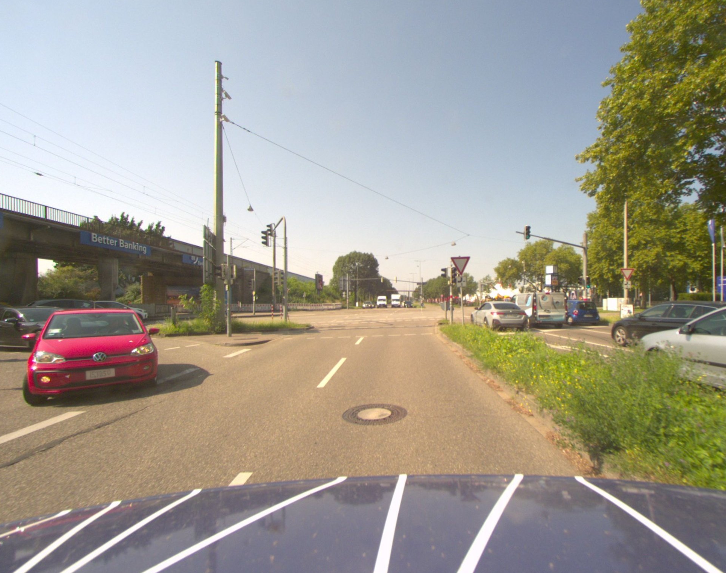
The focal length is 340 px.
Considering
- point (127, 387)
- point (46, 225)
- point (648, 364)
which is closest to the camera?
point (648, 364)

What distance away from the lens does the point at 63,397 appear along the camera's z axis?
5697 mm

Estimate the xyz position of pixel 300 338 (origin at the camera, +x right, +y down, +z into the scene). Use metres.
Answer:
(-2.59, 2.29, 15.27)

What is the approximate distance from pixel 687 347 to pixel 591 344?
7.45m

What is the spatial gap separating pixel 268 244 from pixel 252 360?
55.2 feet

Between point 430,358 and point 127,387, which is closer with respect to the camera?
point 127,387

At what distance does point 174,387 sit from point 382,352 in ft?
17.7

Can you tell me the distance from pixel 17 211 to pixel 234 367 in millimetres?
21978

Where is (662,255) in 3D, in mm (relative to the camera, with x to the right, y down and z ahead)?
(34611, -3590, 35764)

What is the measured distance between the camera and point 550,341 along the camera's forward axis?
12353 mm

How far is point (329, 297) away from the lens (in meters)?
71.2

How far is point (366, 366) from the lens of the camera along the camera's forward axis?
8461 mm

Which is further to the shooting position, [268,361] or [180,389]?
[268,361]

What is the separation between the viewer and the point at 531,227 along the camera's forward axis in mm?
19984

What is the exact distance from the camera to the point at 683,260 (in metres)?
34.4

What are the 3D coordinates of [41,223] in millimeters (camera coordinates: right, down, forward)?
(-19219, -3717, 23612)

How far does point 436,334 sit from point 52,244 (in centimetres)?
2631

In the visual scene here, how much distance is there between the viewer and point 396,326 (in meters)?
20.1

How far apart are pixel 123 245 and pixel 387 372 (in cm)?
2956

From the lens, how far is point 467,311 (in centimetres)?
3882

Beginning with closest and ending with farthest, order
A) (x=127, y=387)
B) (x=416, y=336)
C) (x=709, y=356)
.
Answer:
(x=709, y=356)
(x=127, y=387)
(x=416, y=336)

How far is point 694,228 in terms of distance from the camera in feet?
117

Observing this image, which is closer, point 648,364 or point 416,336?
point 648,364
